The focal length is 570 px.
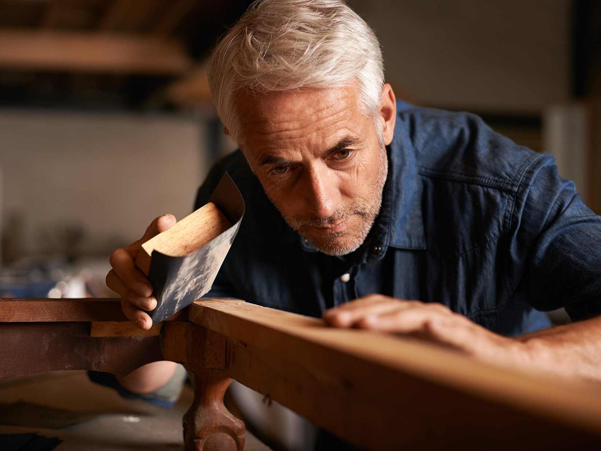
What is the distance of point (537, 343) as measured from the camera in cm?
68

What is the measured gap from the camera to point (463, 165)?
1.25 metres

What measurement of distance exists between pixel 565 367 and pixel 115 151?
7.46m

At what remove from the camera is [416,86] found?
5292mm

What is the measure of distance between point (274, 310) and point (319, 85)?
445mm

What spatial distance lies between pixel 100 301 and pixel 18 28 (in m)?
5.26

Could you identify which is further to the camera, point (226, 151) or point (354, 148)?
point (226, 151)

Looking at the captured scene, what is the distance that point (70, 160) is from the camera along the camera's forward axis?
7.35m

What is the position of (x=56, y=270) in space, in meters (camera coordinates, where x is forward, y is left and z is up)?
(3.98, 1.71, -0.31)

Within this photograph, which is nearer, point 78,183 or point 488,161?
point 488,161

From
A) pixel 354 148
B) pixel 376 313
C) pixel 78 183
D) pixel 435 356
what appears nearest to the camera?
pixel 435 356

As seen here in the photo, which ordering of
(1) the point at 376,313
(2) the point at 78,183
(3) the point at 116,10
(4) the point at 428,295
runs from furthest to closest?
(2) the point at 78,183, (3) the point at 116,10, (4) the point at 428,295, (1) the point at 376,313

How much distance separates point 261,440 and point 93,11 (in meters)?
4.59

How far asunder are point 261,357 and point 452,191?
0.72 metres

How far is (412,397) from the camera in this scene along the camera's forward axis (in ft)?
1.34

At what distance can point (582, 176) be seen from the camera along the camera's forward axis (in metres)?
5.08

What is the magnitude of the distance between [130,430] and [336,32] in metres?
0.85

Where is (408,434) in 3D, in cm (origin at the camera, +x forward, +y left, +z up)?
(43, -8, -16)

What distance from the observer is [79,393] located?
141 cm

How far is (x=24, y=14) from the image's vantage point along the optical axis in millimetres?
4966

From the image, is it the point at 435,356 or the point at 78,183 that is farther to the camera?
the point at 78,183

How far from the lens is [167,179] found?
7702 mm

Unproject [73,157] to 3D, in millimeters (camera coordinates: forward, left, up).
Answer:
(7359, 2936, 881)
